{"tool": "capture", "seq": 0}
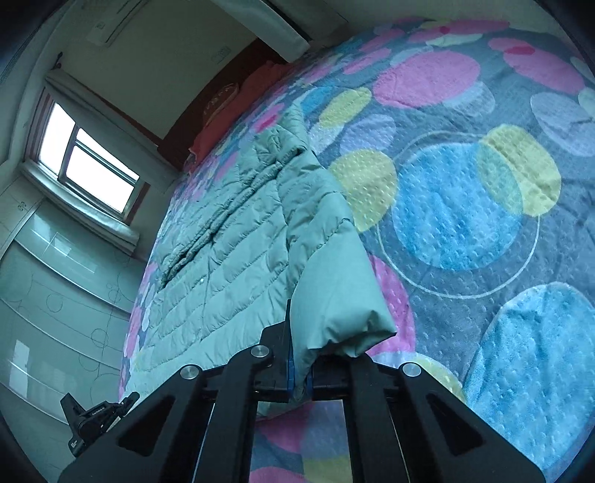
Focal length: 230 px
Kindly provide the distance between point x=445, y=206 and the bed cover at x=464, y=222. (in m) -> Approx. 0.020 meters.
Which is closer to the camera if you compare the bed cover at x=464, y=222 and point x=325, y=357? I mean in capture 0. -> Point x=325, y=357.
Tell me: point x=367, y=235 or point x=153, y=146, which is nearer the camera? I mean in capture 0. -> Point x=367, y=235.
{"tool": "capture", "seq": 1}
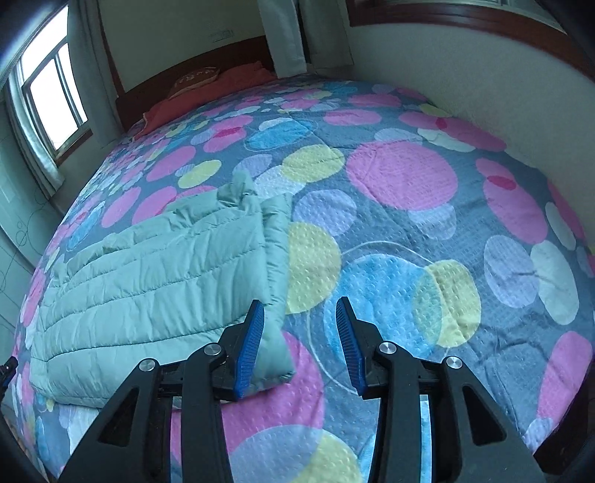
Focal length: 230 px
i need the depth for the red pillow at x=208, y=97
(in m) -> Approx. 1.064 meters.
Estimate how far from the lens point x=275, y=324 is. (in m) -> Approx. 0.149 meters.
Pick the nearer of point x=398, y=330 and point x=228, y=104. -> Point x=398, y=330.
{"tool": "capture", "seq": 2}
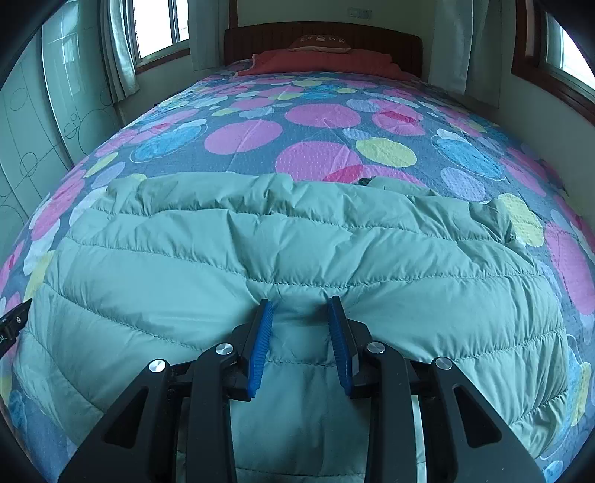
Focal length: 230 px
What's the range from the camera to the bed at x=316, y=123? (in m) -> Approx. 0.373 meters.
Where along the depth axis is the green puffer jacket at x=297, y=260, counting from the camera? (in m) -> Approx. 0.130 meters.
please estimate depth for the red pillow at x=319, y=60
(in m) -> Approx. 0.940 meters.
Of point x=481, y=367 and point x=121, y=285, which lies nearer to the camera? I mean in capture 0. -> Point x=481, y=367.
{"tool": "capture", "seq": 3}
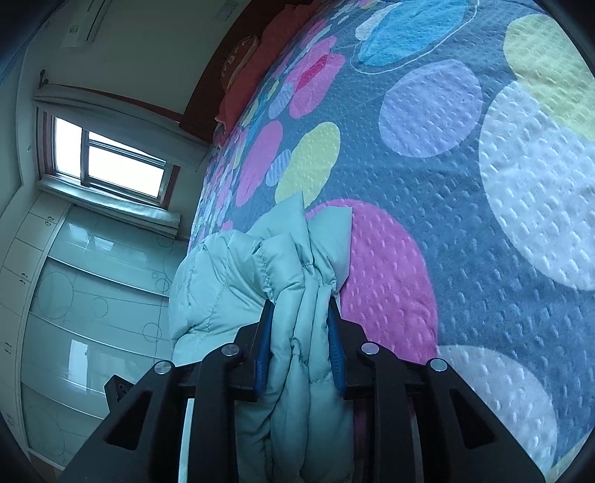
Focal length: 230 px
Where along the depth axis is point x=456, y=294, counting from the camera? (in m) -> Approx. 0.071 meters.
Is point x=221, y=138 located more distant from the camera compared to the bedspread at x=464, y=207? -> Yes.
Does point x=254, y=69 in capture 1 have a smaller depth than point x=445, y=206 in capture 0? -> No.
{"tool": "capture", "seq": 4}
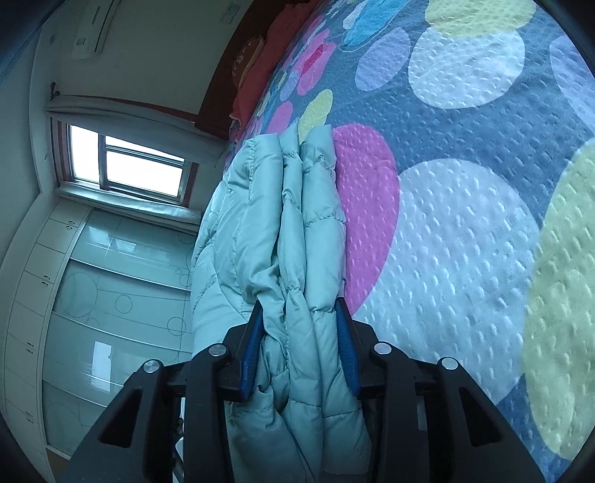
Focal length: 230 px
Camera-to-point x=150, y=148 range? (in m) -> Approx. 1.418 meters.
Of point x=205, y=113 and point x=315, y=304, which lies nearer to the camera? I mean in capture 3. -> Point x=315, y=304.
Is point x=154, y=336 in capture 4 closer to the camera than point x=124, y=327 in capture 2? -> No.
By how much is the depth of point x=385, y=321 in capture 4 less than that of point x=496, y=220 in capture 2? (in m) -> 0.059 meters.
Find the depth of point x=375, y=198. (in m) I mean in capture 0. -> Approx. 0.185 meters.
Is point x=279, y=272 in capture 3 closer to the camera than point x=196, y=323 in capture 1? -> Yes.
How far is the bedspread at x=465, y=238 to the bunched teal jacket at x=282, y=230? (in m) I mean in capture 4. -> Approx. 0.093 meters.
